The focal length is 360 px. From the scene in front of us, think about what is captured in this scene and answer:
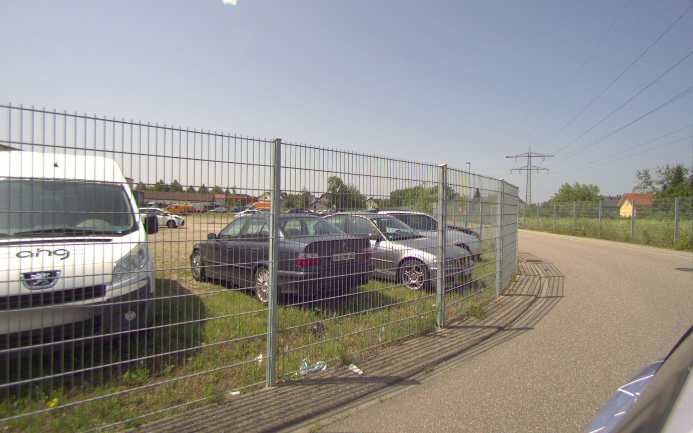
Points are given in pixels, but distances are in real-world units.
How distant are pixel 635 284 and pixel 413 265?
509cm

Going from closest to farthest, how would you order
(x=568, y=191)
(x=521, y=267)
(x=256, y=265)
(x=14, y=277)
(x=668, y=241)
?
(x=14, y=277) → (x=256, y=265) → (x=521, y=267) → (x=668, y=241) → (x=568, y=191)

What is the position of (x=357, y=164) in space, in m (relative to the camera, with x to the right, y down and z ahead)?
(0.16, -0.48, 3.77)

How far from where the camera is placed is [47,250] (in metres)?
3.23

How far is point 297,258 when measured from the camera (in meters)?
4.94

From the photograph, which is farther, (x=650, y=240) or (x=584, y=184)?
(x=584, y=184)

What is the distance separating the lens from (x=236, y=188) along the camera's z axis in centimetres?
295

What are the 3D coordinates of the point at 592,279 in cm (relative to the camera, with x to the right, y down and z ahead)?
(577, 149, 826)

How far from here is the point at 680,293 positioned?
6.84 m

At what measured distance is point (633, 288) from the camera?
23.7ft

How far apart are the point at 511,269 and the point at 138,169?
24.1 feet

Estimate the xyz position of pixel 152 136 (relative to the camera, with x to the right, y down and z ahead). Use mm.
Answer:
(-1351, -520, 2562)

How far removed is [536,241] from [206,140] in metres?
18.4

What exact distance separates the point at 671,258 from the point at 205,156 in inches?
595

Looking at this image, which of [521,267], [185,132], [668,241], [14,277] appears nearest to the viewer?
[185,132]

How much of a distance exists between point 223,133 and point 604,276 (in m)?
9.54

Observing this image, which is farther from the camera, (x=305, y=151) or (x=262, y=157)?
(x=305, y=151)

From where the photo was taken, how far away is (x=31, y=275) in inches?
114

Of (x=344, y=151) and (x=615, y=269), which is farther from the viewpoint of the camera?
(x=615, y=269)

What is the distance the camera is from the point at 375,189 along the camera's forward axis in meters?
3.89

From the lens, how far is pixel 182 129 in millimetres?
2693

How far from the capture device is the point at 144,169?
252 cm

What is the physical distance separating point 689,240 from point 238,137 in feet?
61.3
